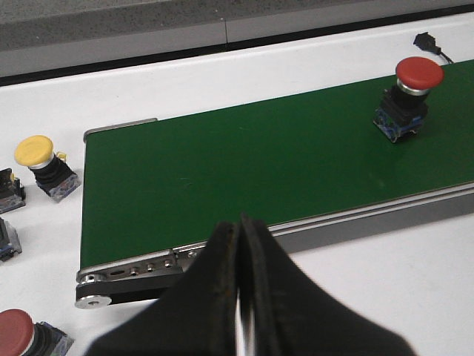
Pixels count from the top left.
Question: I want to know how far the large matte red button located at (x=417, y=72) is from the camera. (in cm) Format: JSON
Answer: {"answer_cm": 30.4}

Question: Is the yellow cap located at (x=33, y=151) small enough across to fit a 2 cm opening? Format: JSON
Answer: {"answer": false}

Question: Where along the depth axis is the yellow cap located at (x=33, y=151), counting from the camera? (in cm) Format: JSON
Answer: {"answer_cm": 36.8}

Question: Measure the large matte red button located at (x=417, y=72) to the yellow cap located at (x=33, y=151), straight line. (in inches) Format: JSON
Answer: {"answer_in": 14.4}

